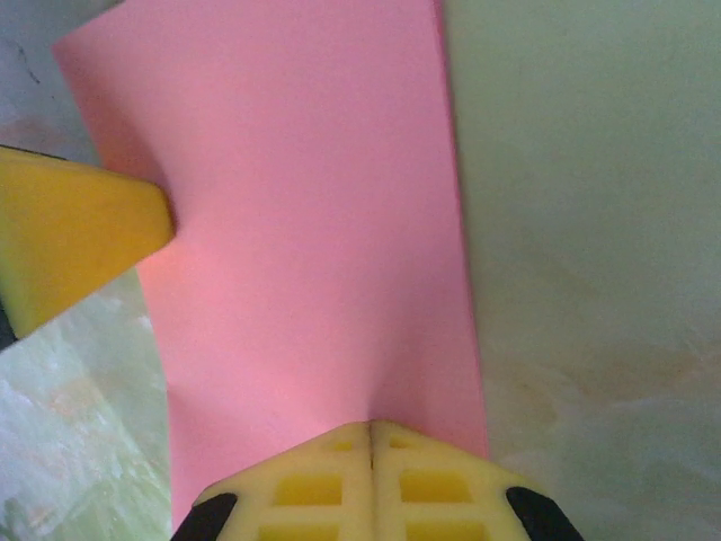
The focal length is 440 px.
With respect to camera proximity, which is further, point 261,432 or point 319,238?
point 261,432

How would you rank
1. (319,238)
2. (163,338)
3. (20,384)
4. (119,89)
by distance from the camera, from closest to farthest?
(319,238), (119,89), (163,338), (20,384)

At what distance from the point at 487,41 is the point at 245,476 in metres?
0.074

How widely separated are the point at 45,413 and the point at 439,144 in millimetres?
239

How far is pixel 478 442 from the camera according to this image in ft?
0.266

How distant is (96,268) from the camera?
9.3cm

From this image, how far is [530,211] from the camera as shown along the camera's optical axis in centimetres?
6.4

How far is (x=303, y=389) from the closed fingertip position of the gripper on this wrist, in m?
0.021

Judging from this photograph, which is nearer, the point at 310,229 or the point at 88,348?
the point at 310,229

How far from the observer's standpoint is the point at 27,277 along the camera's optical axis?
0.082 m

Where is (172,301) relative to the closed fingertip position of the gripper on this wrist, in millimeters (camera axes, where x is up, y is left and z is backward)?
(28, 55, -29)

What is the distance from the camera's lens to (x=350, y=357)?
0.092 meters

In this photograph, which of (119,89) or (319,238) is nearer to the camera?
(319,238)

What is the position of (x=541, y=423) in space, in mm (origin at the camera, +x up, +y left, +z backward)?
(-25, -30, -73)

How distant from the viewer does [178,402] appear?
0.448ft

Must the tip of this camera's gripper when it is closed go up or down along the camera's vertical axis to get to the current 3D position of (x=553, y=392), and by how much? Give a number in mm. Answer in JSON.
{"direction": "up", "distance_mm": 17}

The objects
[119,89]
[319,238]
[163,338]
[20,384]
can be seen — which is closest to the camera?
[319,238]

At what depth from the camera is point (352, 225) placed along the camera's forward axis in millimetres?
82

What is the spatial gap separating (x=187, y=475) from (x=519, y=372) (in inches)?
4.96

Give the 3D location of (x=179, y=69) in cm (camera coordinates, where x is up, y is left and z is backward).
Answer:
(4.4, 4.0, -9.4)

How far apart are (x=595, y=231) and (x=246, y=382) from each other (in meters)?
0.090

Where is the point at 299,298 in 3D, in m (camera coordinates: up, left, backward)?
(-0.006, 0.014, -0.095)

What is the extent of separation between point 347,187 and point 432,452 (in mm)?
49

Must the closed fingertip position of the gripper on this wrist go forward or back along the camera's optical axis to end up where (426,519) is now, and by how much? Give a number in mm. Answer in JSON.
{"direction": "back", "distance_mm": 35}

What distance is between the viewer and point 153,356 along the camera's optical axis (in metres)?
0.137

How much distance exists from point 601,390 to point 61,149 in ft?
0.504

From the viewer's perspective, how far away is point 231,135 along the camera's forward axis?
92mm
